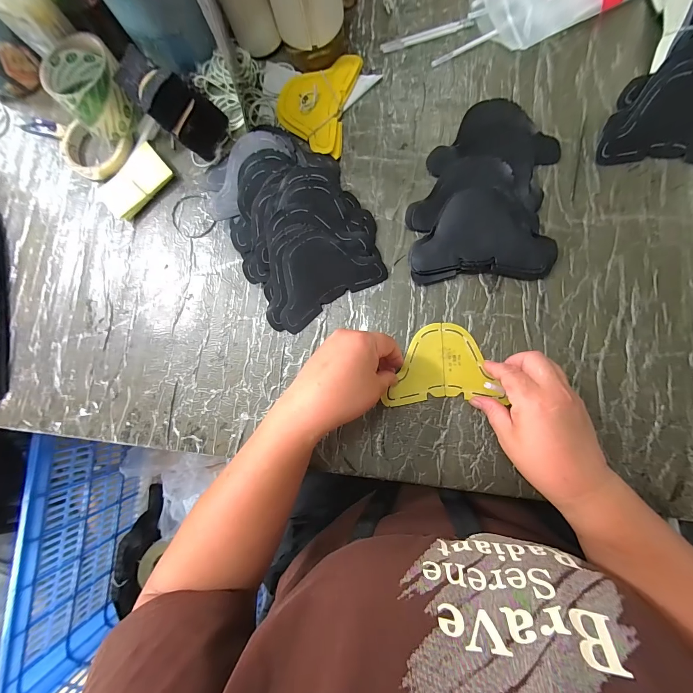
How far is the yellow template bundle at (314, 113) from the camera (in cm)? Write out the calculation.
Edge pixels: (345, 54), (321, 154)
True size ~ 13.1 cm
Size in the image = sqrt((345 - 321)**2 + (154 - 54)**2) = 103 px
Focal length ~ 310 px
Depth = focal length * true size / size in the image = 310 * 13.1 / 103 = 39.4 cm
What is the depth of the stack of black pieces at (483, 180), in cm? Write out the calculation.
Edge pixels: (491, 98), (491, 274)
True size ~ 20.0 cm
Size in the image = 274 - 98 = 176 px
Depth = focal length * true size / size in the image = 310 * 20.0 / 176 = 35.2 cm
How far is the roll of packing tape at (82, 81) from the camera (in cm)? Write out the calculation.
Edge pixels: (52, 50), (134, 131)
True size ~ 14.7 cm
Size in the image = sqrt((134 - 52)**2 + (131 - 50)**2) = 115 px
Depth = focal length * true size / size in the image = 310 * 14.7 / 115 = 39.6 cm
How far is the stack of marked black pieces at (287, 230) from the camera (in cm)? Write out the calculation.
Edge pixels: (248, 132), (335, 300)
True size ~ 21.9 cm
Size in the image = sqrt((335 - 248)**2 + (300 - 132)**2) = 189 px
Depth = focal length * true size / size in the image = 310 * 21.9 / 189 = 35.9 cm
